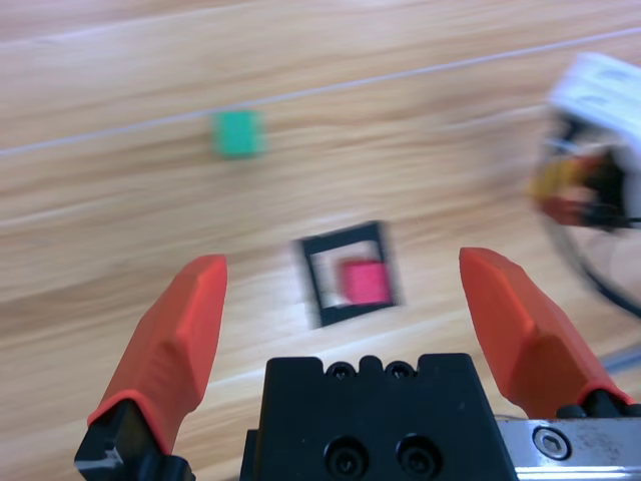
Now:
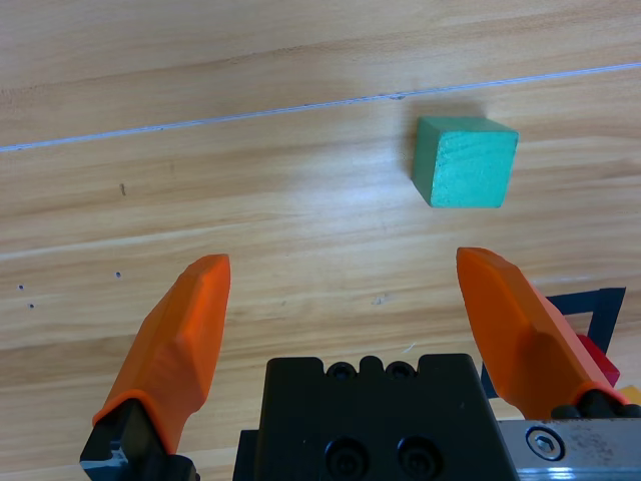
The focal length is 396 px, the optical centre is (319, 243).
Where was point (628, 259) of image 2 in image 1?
[380, 198]
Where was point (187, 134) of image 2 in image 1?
[90, 141]
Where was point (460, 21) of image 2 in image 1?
[233, 73]
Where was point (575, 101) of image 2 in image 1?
[307, 106]
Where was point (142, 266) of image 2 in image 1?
[58, 232]
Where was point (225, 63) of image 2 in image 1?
[111, 101]
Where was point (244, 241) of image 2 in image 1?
[128, 207]
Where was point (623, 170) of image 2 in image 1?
[350, 142]
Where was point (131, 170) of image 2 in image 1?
[55, 165]
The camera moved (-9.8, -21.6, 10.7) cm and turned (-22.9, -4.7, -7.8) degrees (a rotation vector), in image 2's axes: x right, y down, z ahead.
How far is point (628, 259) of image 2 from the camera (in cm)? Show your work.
Same point in image 1: (380, 198)
Lens distortion: small
Corrected for the turn = (380, 198) rotated by (22.9, 4.7, 7.8) degrees = (443, 31)
Parallax in y = 31 − 259 = -228 px
Pixels from centre = 31 − 243 = -212 px
Depth = (focal length × move down − pixels from centre × move ahead) ÷ parallax = (396 × (-21.6) − (-212) × 10.7) ÷ (-228) = (-8553.6 − (-2268.4)) ÷ (-228) = -6285.2 ÷ (-228) = 27.6 cm
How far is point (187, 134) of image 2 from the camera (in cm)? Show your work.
Same point in image 1: (90, 141)
Lens distortion: small
Corrected for the turn = (90, 141) rotated by (22.9, 4.7, 7.8) degrees = (116, -85)
Parallax in y = -85 − 134 = -219 px
Pixels from centre = -85 − 243 = -328 px
Depth = (focal length × move down − pixels from centre × move ahead) ÷ parallax = (396 × (-21.6) − (-328) × 10.7) ÷ (-219) = (-8553.6 − (-3509.6)) ÷ (-219) = -5044 ÷ (-219) = 23.0 cm
